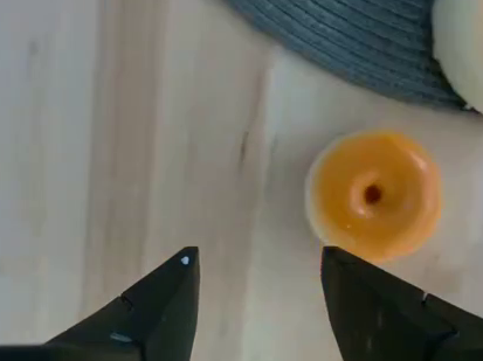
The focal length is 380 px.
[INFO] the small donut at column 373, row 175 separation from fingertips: 2.4in.
